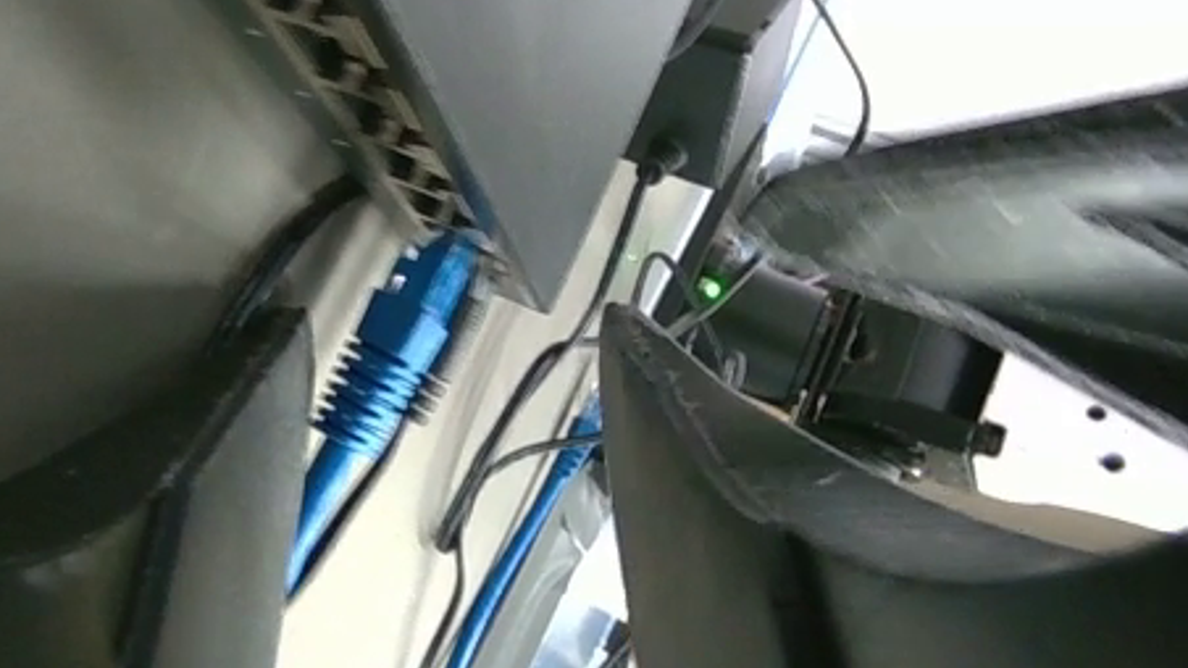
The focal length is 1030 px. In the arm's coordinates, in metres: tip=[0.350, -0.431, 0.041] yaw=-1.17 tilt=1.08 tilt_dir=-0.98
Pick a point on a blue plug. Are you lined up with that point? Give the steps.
Blue plug: pixel (406, 327)
Where the gripper would land if lowered straight down: (437, 323)
Gap right in the picture: about -0.006 m
Gap up in the picture: about 0.004 m
Picture right, in the arm's axes = (cos(yaw), sin(yaw)) = (cos(-1.17), sin(-1.17)) = (0.390, -0.921)
Picture up, in the arm's axes = (-sin(yaw), cos(yaw)) = (0.921, 0.390)
Move = gap right * picture right + gap up * picture up = -0.006 * (0.390, -0.921) + 0.004 * (0.921, 0.390) = (0.001, 0.007) m
New position = tip + move = (0.350, -0.431) + (0.001, 0.007) = (0.351, -0.424) m
Distance to move = sqrt(0.001^2 + 0.007^2) = 0.007 m
Lined up (within 0.02 m)? 0.007 < 0.02, so yes
